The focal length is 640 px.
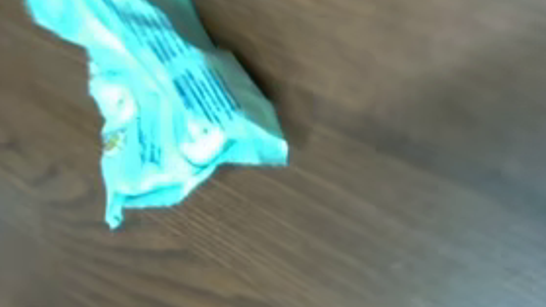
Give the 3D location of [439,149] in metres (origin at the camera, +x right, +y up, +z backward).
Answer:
(0.050, 0.001, -0.195)

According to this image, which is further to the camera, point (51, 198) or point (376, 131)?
point (51, 198)

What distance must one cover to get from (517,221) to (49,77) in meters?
0.223

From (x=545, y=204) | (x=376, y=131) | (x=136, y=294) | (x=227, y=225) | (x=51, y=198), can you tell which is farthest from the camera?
(x=51, y=198)

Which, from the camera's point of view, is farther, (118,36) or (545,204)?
(118,36)

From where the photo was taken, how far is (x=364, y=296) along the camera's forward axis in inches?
9.02

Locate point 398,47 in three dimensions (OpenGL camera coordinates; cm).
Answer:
(3.8, 3.2, -19.3)

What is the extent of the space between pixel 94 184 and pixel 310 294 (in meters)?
0.125

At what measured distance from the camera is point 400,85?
19.7 cm

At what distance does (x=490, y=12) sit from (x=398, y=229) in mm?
76

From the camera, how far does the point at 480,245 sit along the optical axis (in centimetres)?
19.7

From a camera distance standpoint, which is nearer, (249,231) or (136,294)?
(249,231)

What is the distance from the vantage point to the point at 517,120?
179 millimetres

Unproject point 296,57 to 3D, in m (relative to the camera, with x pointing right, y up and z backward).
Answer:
(0.008, 0.033, -0.217)

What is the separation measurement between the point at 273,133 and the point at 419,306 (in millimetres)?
76

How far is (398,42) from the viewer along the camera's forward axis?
193 millimetres

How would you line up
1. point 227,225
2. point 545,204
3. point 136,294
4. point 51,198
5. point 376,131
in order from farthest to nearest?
point 51,198
point 136,294
point 227,225
point 376,131
point 545,204

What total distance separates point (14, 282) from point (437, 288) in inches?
11.04

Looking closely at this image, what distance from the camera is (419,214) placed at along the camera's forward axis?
0.206m

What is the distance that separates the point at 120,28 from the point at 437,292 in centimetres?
13.6

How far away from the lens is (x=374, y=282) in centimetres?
22.4

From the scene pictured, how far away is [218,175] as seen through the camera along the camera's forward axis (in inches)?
10.04

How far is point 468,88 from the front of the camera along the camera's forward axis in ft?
0.605
